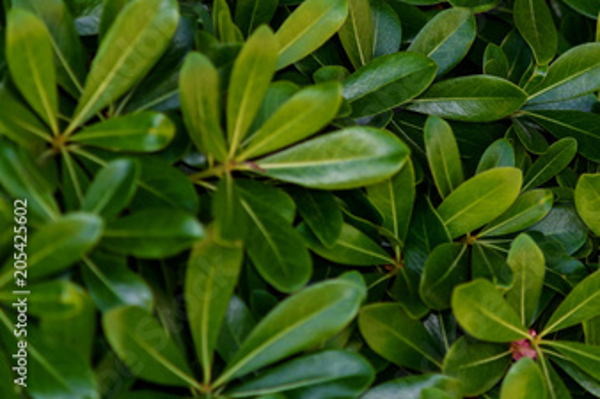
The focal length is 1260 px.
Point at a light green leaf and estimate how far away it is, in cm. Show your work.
Pixel: (338, 160)
Edge pixels: (258, 169), (407, 151)
Apparent size = sqrt((407 - 258)**2 + (169 - 151)**2) = 150 px
Physical size ~ 6.6 cm
Distance = focal length * physical size / apparent size = 1260 * 6.6 / 150 = 55.4 cm
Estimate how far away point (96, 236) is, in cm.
50.4
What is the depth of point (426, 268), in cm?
57.3
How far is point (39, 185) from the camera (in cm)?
51.7
